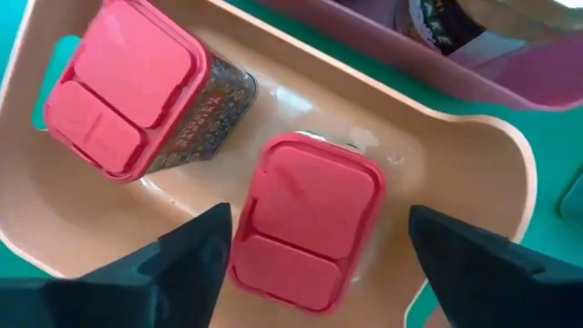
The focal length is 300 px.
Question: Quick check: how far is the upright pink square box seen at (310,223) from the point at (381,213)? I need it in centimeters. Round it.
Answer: 10 centimeters

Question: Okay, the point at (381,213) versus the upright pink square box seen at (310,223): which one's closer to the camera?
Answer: the upright pink square box seen at (310,223)

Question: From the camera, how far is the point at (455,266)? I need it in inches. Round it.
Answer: 3 inches

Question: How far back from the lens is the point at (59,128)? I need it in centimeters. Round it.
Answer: 12 centimeters

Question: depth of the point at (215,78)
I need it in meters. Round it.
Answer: 0.12 meters

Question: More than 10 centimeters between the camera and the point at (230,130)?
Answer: yes

